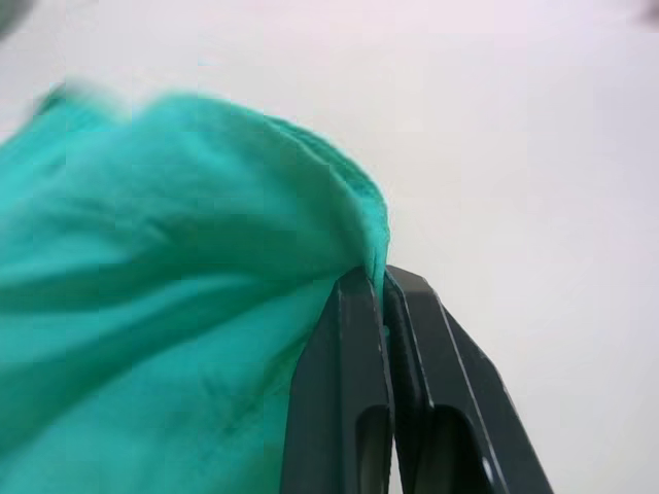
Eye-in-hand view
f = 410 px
### farther from camera: pixel x=362, y=237 than pixel x=492, y=380? Reply YES or NO.
YES

### farther from camera: pixel x=475, y=357 than pixel x=336, y=173? Reply YES or NO.
NO

### Judging from the image, how far is pixel x=362, y=237 from pixel x=448, y=357? Report lengths in inches. Answer in a sentence.
Pixel x=362, y=237 and pixel x=448, y=357 are 1.2 in apart.

### Depth of pixel x=448, y=357 from the viewer? Report lengths in inches. Answer in a sentence.
From the look of it, pixel x=448, y=357 is 2.5 in from the camera.

